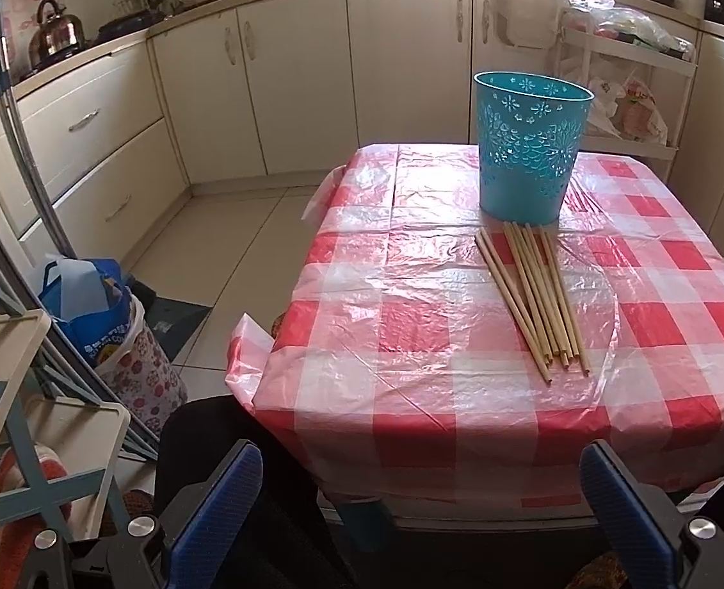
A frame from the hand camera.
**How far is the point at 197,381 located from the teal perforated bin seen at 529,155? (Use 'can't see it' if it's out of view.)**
Roughly 82.8cm in a straight line.

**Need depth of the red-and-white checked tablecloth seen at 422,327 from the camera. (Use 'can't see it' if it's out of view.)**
I'd estimate 31.9cm.

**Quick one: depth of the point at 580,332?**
29.5cm, roughly.

